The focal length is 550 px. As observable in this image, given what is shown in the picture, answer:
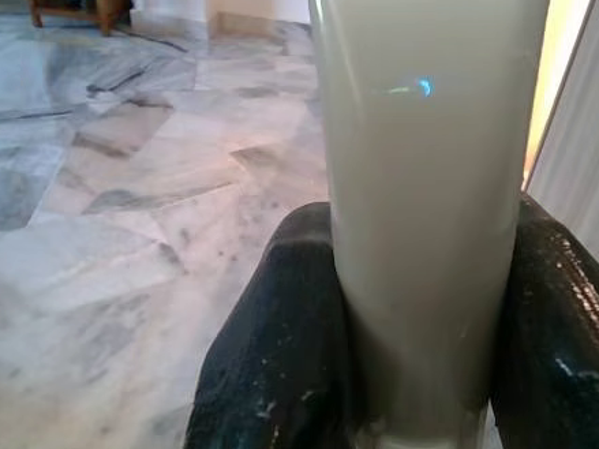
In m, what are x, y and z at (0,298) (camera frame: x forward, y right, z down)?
(1.155, -0.589, 0.147)

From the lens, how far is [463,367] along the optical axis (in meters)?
0.065

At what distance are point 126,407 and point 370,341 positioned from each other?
3.216 feet

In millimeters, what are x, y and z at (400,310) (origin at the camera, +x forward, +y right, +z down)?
(62, 11, 10)

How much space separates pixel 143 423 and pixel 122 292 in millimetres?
329

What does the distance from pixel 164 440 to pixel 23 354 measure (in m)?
0.327

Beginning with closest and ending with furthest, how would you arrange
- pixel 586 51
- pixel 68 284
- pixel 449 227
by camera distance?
pixel 449 227, pixel 586 51, pixel 68 284

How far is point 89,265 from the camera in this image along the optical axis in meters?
1.242

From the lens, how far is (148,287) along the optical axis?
3.910 ft

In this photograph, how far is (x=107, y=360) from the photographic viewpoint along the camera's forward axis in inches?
40.63

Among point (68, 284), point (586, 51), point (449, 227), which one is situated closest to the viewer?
point (449, 227)

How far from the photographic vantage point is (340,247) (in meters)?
0.064

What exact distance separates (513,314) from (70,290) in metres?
1.225

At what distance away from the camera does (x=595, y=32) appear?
2.518 feet

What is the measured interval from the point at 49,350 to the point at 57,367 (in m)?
0.049

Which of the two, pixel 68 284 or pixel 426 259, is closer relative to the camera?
pixel 426 259

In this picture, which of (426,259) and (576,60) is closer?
(426,259)

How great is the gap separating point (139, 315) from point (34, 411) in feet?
0.821

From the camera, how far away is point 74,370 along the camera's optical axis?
1.013 meters

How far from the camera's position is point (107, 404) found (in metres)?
0.957

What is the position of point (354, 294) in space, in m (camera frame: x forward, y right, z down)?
(0.064, 0.006, 0.008)

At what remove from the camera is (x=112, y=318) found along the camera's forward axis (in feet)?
3.665

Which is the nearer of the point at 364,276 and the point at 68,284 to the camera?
the point at 364,276
